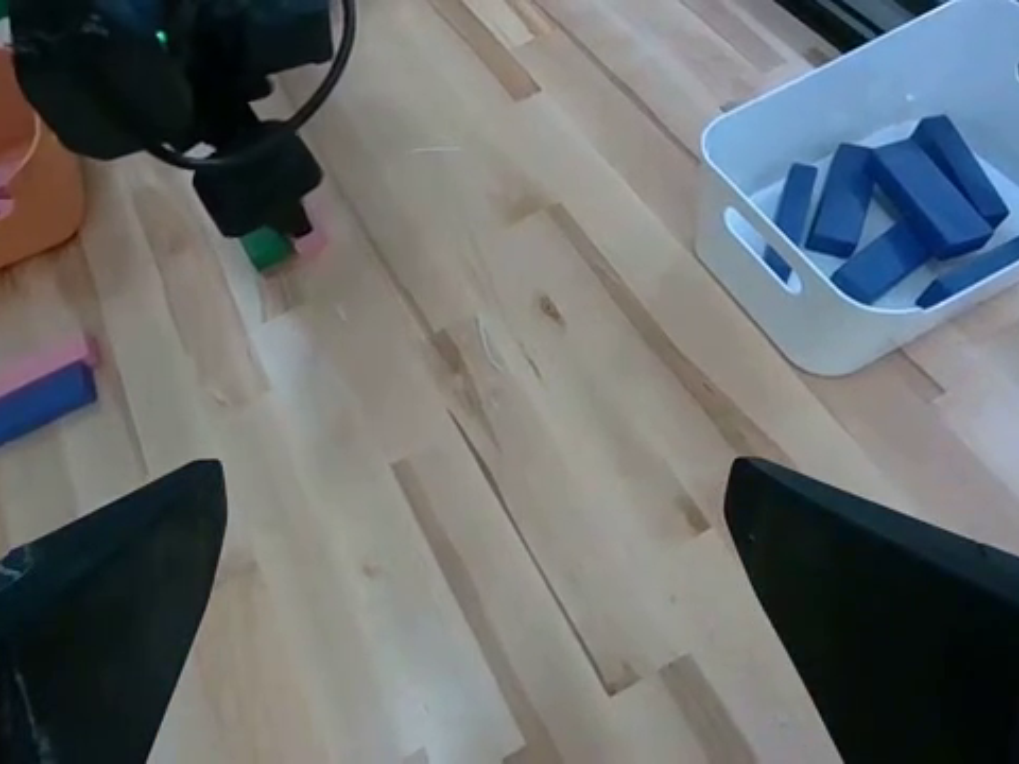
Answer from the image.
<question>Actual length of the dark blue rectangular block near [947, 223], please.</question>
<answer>Around 8.0 centimeters</answer>
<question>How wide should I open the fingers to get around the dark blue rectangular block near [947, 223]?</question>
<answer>Around 3.1 centimeters</answer>
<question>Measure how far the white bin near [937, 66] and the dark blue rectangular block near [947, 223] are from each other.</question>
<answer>Around 10.2 centimeters</answer>
